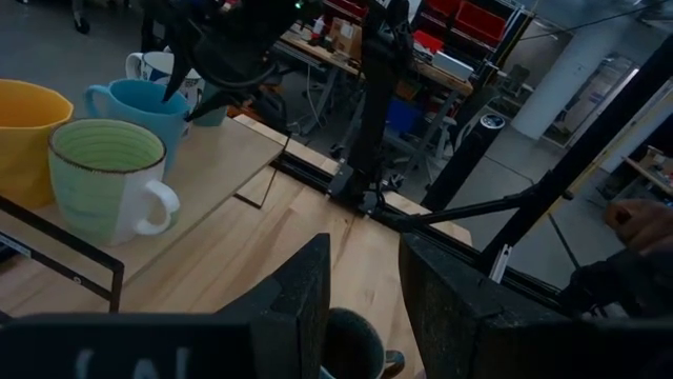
How far left or right of the fingertips is the blue mug near <134, 95>? -> 26.0 cm to the left
Does reaching the handle near <145, 227> mean moving the hand left or right? -> left
Relative to the claw's center line in the wrist camera, how far up or down is the dark mug near <355, 357>? -> 29.9 cm down
